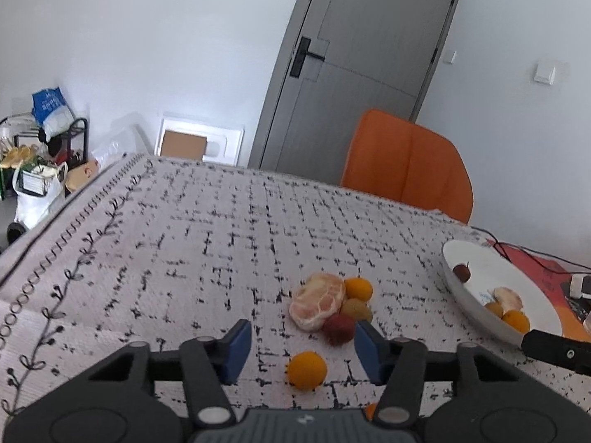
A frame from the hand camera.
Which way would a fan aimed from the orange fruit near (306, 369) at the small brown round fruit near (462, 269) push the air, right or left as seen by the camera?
right
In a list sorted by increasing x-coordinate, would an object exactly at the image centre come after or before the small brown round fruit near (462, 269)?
before
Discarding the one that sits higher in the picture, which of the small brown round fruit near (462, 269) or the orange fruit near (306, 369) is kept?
the orange fruit
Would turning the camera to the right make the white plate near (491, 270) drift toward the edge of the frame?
no
